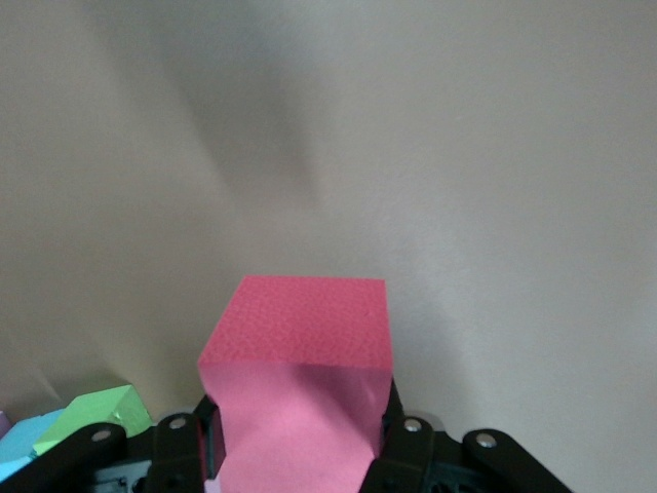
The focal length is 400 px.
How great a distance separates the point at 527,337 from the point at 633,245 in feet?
0.38

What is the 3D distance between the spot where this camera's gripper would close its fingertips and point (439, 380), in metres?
0.24

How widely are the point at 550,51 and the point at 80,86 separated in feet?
1.11

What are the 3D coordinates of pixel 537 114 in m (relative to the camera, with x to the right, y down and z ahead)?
(0.152, -0.101, 0.292)

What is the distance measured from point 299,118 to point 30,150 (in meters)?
0.21

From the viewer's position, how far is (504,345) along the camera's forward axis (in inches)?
14.13

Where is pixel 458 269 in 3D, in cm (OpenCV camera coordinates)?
(10.6, 1.6, 33.4)

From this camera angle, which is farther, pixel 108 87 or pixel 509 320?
pixel 509 320

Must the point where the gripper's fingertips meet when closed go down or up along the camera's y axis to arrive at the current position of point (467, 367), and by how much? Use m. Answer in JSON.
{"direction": "down", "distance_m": 0.046}

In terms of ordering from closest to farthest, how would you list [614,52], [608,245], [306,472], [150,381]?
[306,472], [614,52], [608,245], [150,381]

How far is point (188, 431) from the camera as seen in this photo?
11.2cm

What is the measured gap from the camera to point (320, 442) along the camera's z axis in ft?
0.42

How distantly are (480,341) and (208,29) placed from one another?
334 mm

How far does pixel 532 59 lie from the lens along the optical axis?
0.28 metres

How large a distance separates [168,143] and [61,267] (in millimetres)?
149

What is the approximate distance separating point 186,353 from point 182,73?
0.783 feet

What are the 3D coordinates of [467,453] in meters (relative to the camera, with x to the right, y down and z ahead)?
(0.037, 0.056, 0.108)

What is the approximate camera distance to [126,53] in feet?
0.92

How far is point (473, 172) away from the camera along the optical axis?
0.31 m

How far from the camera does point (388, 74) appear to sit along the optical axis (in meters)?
0.28

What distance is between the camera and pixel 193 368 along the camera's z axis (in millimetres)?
371

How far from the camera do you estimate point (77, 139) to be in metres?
0.30

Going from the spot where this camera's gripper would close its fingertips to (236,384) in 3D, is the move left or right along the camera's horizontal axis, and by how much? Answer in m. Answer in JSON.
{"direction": "left", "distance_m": 0.019}

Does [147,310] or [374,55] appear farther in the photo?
[147,310]

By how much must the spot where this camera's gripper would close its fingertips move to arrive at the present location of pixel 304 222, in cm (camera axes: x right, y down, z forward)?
(-1.2, -8.5, 15.8)

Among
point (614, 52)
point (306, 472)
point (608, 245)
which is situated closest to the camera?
point (306, 472)

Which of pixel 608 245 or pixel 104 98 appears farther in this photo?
pixel 608 245
